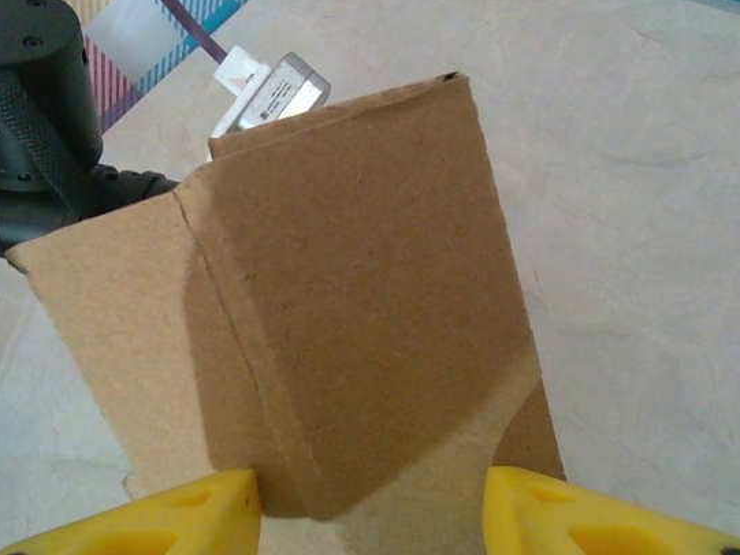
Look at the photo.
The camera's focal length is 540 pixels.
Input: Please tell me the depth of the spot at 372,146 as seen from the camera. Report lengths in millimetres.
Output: Estimated at 83 millimetres.
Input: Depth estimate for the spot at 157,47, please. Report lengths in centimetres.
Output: Around 68.4 centimetres.
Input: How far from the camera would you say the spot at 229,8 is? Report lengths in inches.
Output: Depth: 28.1 inches.
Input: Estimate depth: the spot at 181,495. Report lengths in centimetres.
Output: It's roughly 7.9 centimetres from the lens.
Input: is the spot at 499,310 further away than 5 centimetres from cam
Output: yes
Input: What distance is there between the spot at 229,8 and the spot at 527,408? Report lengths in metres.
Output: About 0.755 metres.
